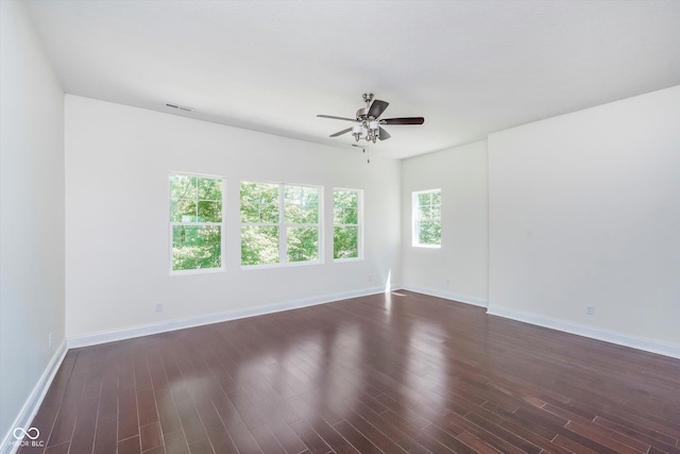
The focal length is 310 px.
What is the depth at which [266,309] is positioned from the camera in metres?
4.95

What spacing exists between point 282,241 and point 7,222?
3530 mm

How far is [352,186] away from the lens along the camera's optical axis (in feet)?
20.0

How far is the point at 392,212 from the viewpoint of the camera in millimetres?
6797

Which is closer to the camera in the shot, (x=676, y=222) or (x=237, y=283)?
(x=676, y=222)

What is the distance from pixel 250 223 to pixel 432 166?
380 centimetres

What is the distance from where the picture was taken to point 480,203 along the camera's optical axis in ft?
17.8

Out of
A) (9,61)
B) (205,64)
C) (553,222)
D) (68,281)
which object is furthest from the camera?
(553,222)

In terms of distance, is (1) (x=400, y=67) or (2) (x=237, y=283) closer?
(1) (x=400, y=67)

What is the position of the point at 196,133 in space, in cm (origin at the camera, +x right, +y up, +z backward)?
(-205, 133, -434)

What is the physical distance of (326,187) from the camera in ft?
18.8

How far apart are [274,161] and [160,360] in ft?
10.6

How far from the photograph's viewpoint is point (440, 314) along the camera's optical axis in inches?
194

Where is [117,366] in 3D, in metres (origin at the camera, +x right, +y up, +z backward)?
(-2.23, -1.39, -3.06)

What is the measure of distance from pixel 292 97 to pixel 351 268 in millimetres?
3497

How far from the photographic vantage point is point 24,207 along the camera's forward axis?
2188 millimetres

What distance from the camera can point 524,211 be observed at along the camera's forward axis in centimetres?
461

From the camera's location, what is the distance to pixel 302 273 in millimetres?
5398

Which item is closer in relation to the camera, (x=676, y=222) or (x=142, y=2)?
(x=142, y=2)

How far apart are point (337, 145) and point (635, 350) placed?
5.03 m

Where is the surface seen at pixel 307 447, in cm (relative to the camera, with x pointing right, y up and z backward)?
(-20, -139, -193)

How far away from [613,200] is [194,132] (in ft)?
18.2

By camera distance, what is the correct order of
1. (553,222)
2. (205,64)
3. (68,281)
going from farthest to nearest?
(553,222)
(68,281)
(205,64)
